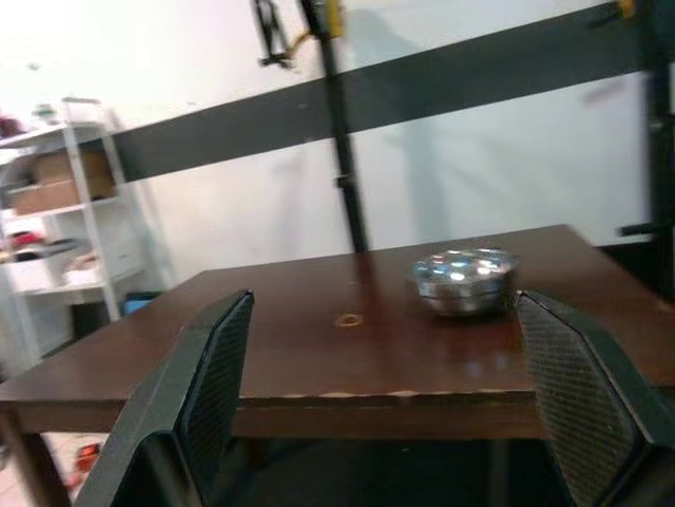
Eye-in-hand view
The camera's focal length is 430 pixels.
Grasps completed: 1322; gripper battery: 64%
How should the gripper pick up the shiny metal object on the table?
Grip it gently but firmly by its sides, since the smooth metal could slip.
So how far away from us is the surface at [4, 421] in this picture? Roughly is fine.
It's about 65 cm away.
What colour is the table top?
The table top is dark brown.
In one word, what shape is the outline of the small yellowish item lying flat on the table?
Ring
Which is closer to where the photo was taken from, the bowl at pixel [463, 279] or the surface at [658, 476]?
That would be the surface at [658, 476].
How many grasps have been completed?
1322 grasps
